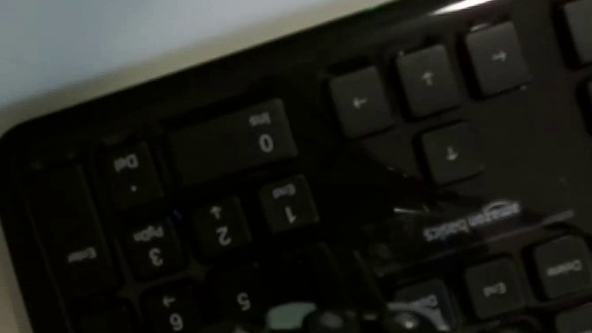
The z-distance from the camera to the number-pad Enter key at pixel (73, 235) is 16.8cm.
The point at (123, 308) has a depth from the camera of 16.8cm.
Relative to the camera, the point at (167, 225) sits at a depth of 17.0cm.
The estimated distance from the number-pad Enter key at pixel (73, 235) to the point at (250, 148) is 5.4cm.
